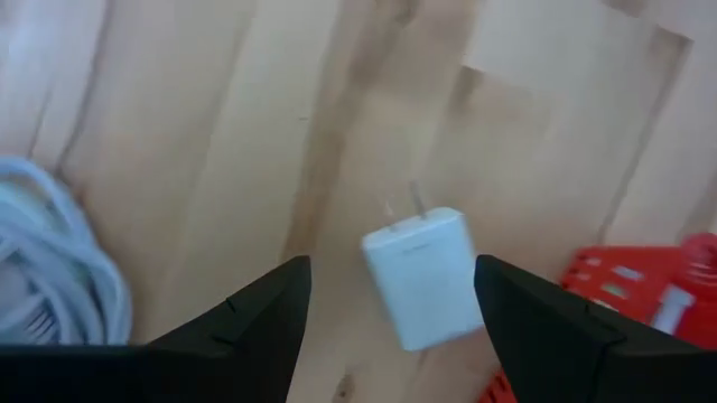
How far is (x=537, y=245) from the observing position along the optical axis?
0.16m

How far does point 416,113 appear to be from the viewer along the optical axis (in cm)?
15.1

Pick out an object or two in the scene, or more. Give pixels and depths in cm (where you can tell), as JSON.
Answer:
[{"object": "white plug adapter", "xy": [422, 278], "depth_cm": 13.1}, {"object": "white cable", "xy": [50, 269]}]

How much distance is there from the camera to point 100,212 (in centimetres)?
15.2

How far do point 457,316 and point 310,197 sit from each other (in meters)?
0.07

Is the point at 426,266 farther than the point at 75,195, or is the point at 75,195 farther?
the point at 75,195

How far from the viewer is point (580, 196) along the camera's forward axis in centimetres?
15.6

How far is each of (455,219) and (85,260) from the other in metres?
0.15

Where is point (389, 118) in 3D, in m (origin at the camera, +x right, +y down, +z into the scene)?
(0.011, -0.036, 0.151)

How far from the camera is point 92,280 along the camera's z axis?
14.5 cm

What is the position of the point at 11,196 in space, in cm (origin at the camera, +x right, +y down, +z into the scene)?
(-13.5, -0.3, 13.9)

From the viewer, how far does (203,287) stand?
6.16 inches

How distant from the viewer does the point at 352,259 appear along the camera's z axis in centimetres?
15.7

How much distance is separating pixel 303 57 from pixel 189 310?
0.12m

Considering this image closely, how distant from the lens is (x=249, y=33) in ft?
0.48

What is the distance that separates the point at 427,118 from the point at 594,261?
0.09m
